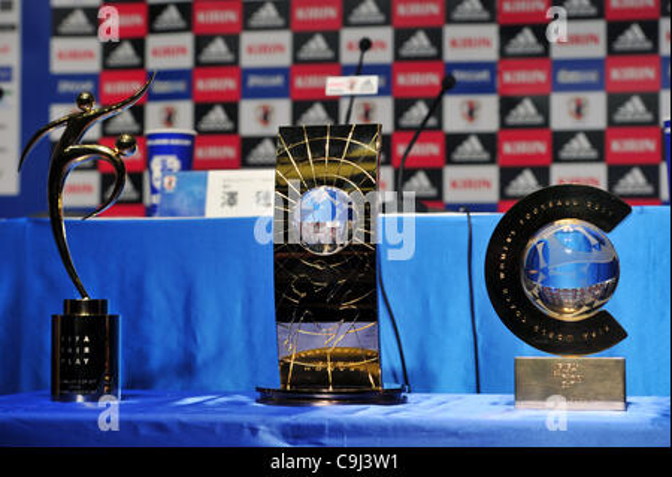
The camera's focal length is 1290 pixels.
Planning a pinch grasp: is the circular trophy with globe seen at (x=560, y=295) narrower than the 0.3 metres finger gap?
=> yes
For this photo, is the black microphone seen at (x=418, y=130) or the silver plaque base seen at (x=571, y=383) closer to the camera?
=> silver plaque base
What does the black trophy base seen at (x=330, y=397) measure lengthwise, in metres? Digits only.
=> 0.17
